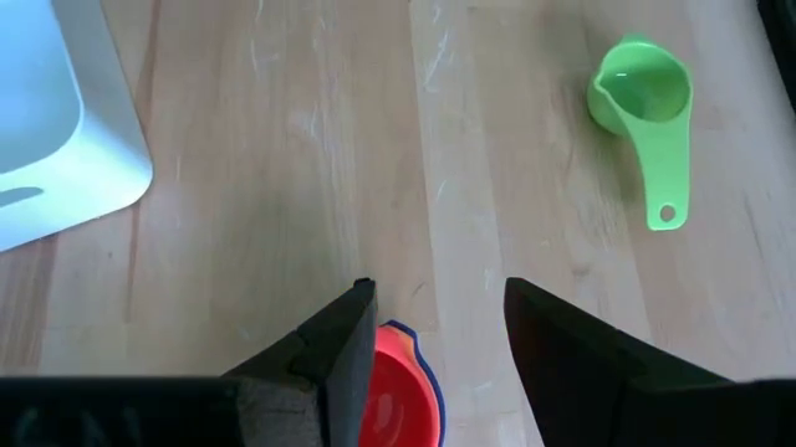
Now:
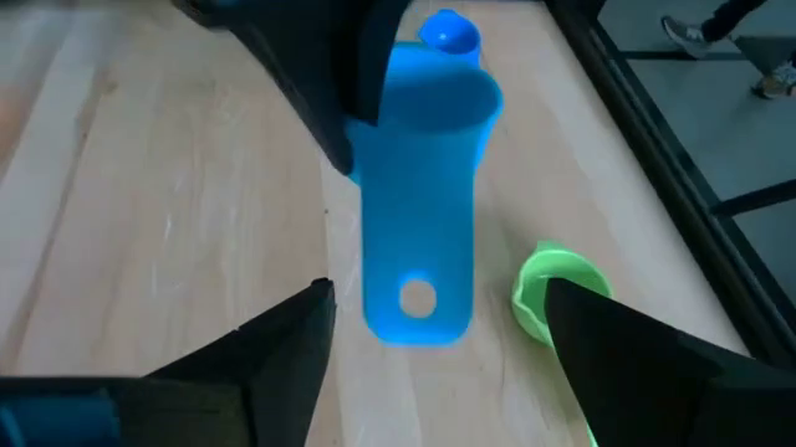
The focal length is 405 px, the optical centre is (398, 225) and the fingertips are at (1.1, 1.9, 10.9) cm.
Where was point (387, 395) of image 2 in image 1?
[466, 163]
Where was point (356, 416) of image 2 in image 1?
[437, 174]
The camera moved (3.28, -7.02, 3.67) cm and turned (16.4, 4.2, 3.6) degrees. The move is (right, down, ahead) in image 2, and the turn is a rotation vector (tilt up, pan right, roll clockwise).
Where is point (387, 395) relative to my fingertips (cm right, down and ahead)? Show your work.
Match in image 1: (466, 163)
Lens distortion: small
Corrected for the turn = (466, 163) rotated by (-16.4, -4.2, -3.6) degrees = (435, 277)
Shift in y = 277 - 395 = -118 px
Pixels from centre = 277 - 225 = 52 px
Depth = (focal length * move down - pixels from centre * move ahead) / shift = (405 * (-7.02) - 52 * 3.67) / (-118) = (-2843.1 - 190.84) / (-118) = -3033.94 / (-118) = 25.7 cm
Right of the camera = (x - centre x) * depth / focal length = (387 - 398) * 25.7 / 405 = -0.7 cm
Down from the camera = (y - centre y) * depth / focal length = (395 - 225) * 25.7 / 405 = 10.8 cm
Offset = (right, down, depth) - fingertips = (-0.7, 10.8, 25.7) - (1.1, 1.9, 10.9) = (-1.8, 8.9, 14.8) cm
Between the fingers? no
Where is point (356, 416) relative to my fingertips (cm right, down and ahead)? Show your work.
Match in image 1: (437, 174)
Lens distortion: small
Corrected for the turn = (437, 174) rotated by (-16.4, -4.2, -3.6) degrees = (408, 289)
Shift in y = 289 - 416 = -127 px
Pixels from centre = 289 - 225 = 64 px
Depth = (focal length * move down - pixels from centre * move ahead) / shift = (405 * (-7.02) - 64 * 3.67) / (-127) = (-2843.1 - 234.88) / (-127) = -3077.98 / (-127) = 24.2 cm
Right of the camera ~ -2.6 cm
Down from the camera ~ 11.6 cm
Offset = (right, down, depth) - fingertips = (-2.6, 11.6, 24.2) - (1.1, 1.9, 10.9) = (-3.7, 9.7, 13.3) cm
Between the fingers? no
